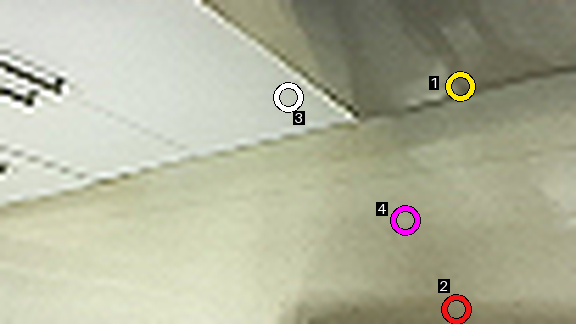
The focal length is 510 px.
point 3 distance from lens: 38.8 inches
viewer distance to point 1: 35.8 inches
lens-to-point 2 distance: 35.9 inches
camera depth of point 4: 40.0 inches
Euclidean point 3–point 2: 19.3 inches
